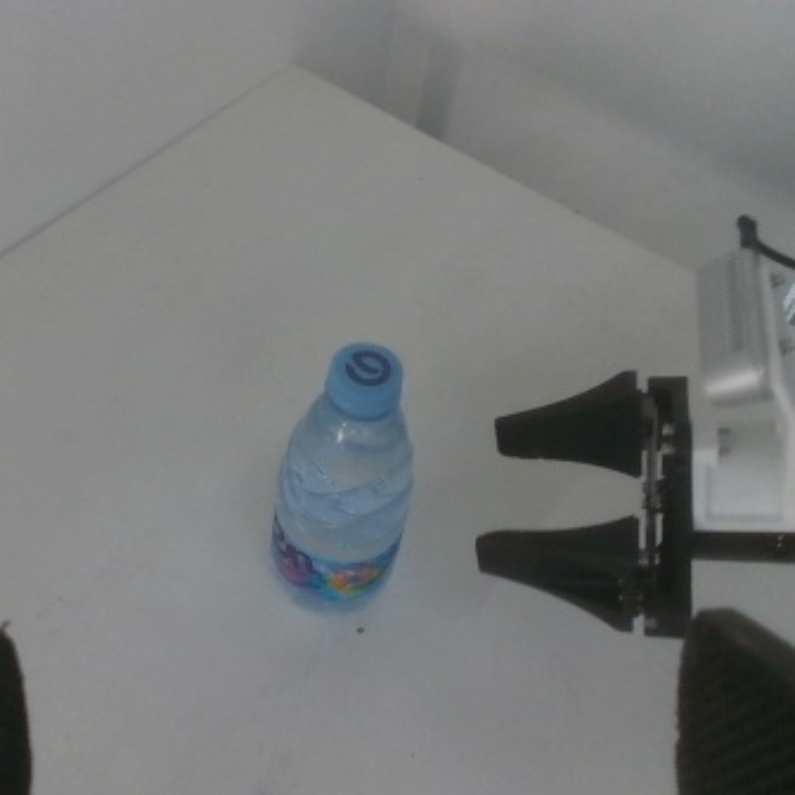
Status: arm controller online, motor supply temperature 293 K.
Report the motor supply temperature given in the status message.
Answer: The motor supply temperature is 293 K.
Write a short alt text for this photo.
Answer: A small plastic water bottle with a blue cap stands on a white surface beside a black robotic gripper.
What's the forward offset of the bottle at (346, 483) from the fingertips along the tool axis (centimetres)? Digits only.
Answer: 34
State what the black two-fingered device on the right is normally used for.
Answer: Gripping and picking up objects
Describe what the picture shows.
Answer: A clear bottle with a blue cap and a colourful label stands on a pale surface, with a black two-fingered gripper to its right and parts of another gripper at the lower edges.
